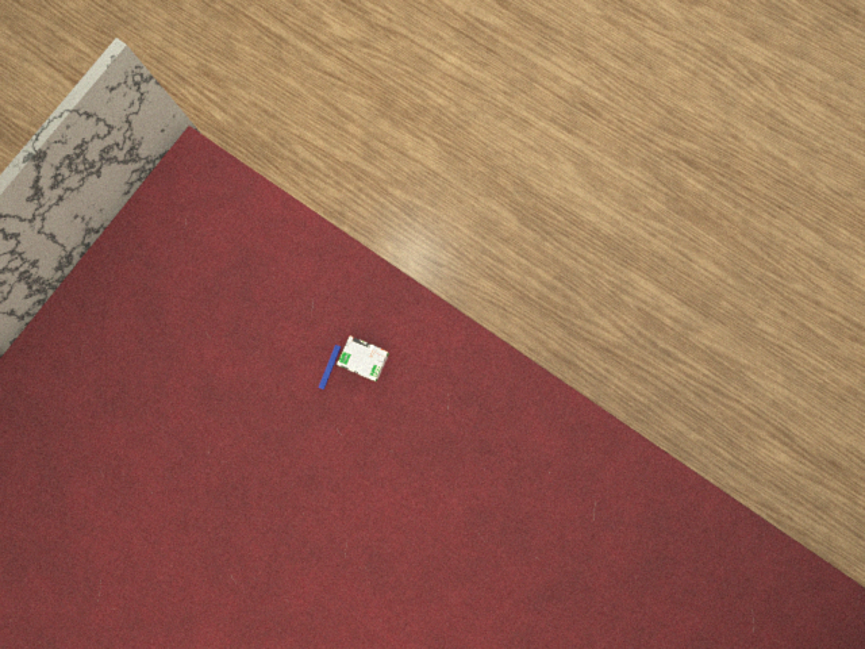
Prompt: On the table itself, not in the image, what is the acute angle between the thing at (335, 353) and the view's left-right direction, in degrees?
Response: 70

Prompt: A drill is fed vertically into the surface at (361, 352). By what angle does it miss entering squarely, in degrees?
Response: 0

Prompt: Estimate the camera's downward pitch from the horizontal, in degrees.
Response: 79

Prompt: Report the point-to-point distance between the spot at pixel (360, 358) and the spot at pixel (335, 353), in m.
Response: 0.05

